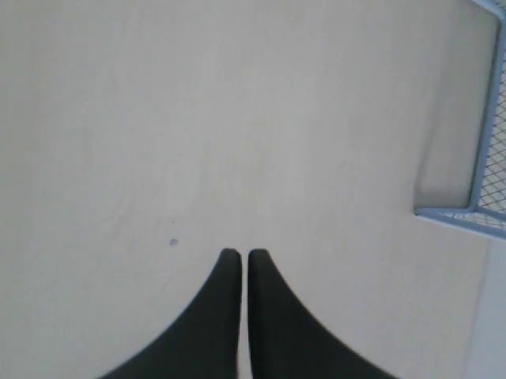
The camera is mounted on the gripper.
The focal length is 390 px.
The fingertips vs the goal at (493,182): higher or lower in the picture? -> The fingertips are lower in the picture.
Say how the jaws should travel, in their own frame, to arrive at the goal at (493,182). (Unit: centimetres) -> Move 24.3 cm right, 7.2 cm down and 25.7 cm forward.
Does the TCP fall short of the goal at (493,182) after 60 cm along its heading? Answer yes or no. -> No.
